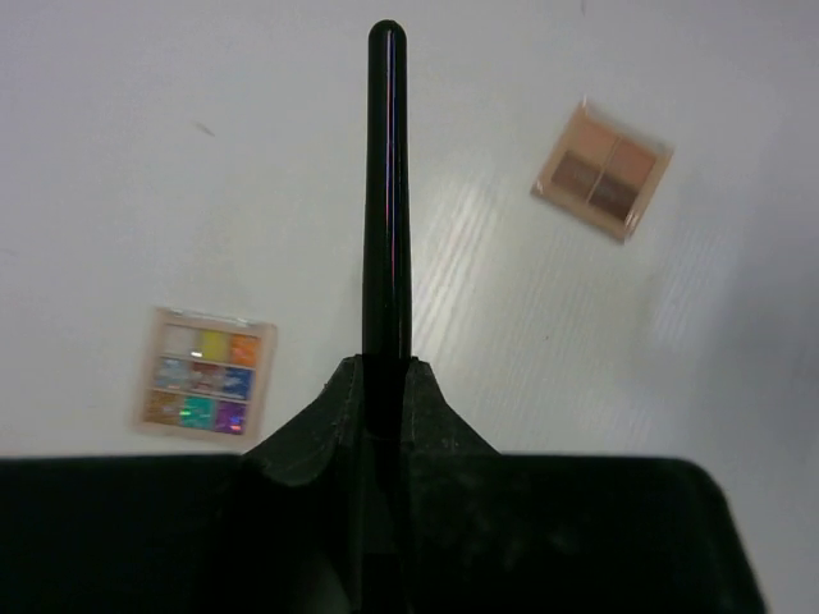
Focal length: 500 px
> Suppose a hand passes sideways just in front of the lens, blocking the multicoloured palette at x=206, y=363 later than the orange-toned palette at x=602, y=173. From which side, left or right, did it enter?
Right
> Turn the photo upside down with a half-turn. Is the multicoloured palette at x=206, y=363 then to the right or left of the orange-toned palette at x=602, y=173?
Right
